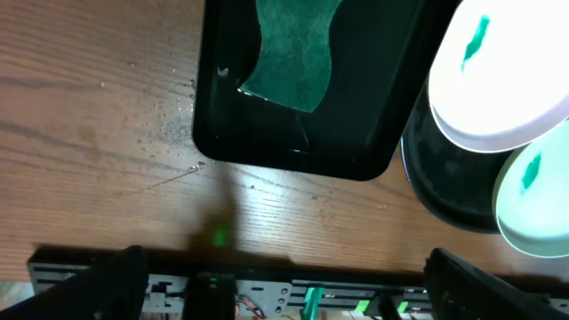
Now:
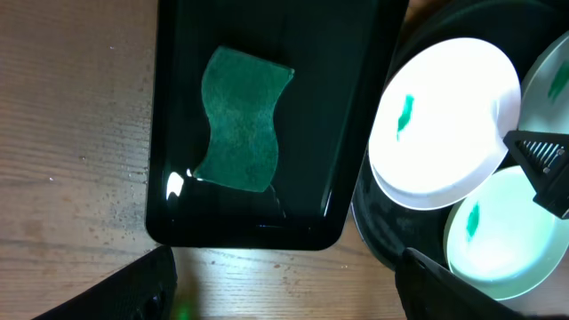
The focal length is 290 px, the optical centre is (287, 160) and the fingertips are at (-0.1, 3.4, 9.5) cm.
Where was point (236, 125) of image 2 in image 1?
[289, 33]
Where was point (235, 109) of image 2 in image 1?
[290, 14]
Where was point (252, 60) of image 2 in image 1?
out of view
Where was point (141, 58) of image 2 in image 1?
out of view
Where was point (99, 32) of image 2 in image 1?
out of view
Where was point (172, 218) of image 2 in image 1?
[217, 135]
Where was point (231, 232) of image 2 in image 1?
[274, 154]
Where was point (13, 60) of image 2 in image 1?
out of view
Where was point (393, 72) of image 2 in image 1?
out of view
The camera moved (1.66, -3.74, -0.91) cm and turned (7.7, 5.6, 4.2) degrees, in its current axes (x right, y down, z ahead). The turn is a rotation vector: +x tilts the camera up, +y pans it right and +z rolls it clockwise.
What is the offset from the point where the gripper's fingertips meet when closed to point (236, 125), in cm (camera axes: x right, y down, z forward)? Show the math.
Match in image 1: (289, 33)
Lens distortion: small
With the camera's turn undone = (289, 33) rotated by (-7.7, -5.6, -4.2) degrees = (254, 78)
Shift in y = 78 − 125 = -47 px
Pixels from centre = 78 − 160 = -82 px
Depth = (focal length × move down − pixels from centre × move ahead) ÷ shift = (290 × (-3.74) − (-82) × (-0.91)) ÷ (-47) = (-1084.6 − 74.62) ÷ (-47) = -1159.22 ÷ (-47) = 24.7 cm
Right of the camera = (x − centre x) × depth ÷ focal length = (236 − 287) × 24.7 ÷ 290 = -4.3 cm
Down from the camera = (y − centre y) × depth ÷ focal length = (125 − 160) × 24.7 ÷ 290 = -3.0 cm
Offset = (right, down, depth) − fingertips = (-4.3, -3.0, 24.7) − (-0.1, 3.4, 9.5) = (-4.2, -6.4, 15.2) cm
Between the fingers? no
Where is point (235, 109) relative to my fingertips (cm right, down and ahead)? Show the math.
Match in image 1: (290, 14)
Lens distortion: small
With the camera's turn undone = (290, 14) rotated by (-7.7, -5.6, -4.2) degrees = (253, 61)
Shift in y = 61 − 109 = -48 px
Pixels from centre = 61 − 160 = -99 px
Depth = (focal length × move down − pixels from centre × move ahead) ÷ shift = (290 × (-3.74) − (-99) × (-0.91)) ÷ (-48) = (-1084.6 − 90.09) ÷ (-48) = -1174.69 ÷ (-48) = 24.5 cm
Right of the camera = (x − centre x) × depth ÷ focal length = (235 − 287) × 24.5 ÷ 290 = -4.4 cm
Down from the camera = (y − centre y) × depth ÷ focal length = (109 − 160) × 24.5 ÷ 290 = -4.3 cm
Offset = (right, down, depth) − fingertips = (-4.4, -4.3, 24.5) − (-0.1, 3.4, 9.5) = (-4.3, -7.7, 15.0) cm
Between the fingers? no
